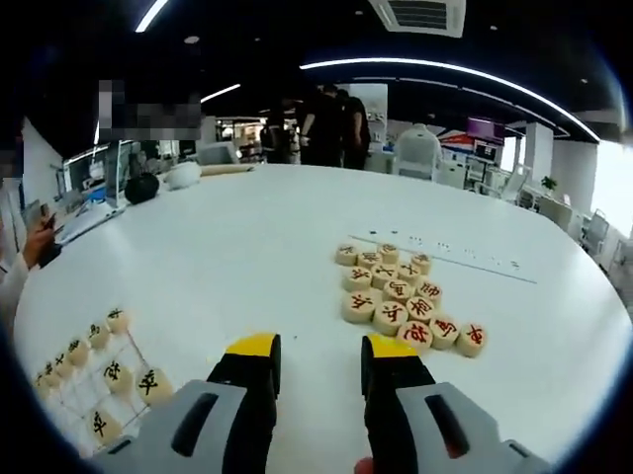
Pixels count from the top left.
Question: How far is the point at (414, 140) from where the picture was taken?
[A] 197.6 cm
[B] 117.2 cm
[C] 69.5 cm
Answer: A

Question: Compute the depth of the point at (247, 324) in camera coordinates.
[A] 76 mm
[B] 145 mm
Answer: B

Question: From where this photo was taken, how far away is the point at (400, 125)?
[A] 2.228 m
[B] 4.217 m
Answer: B

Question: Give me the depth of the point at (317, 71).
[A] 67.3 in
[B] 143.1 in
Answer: B

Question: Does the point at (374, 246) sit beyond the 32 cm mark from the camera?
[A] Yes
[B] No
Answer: B

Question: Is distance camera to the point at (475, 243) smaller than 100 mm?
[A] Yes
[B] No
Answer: B

